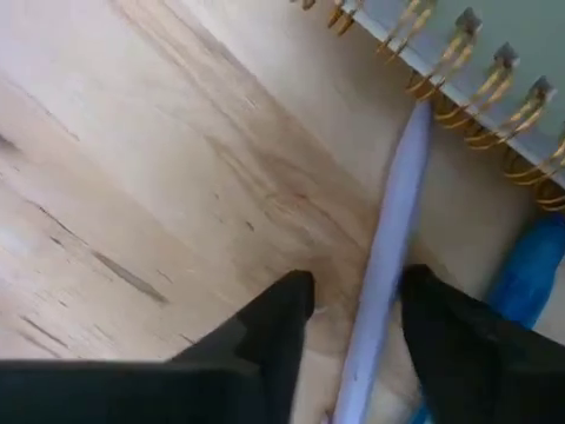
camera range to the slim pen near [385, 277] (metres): 0.099
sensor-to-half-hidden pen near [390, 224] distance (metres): 0.097
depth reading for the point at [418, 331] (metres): 0.082
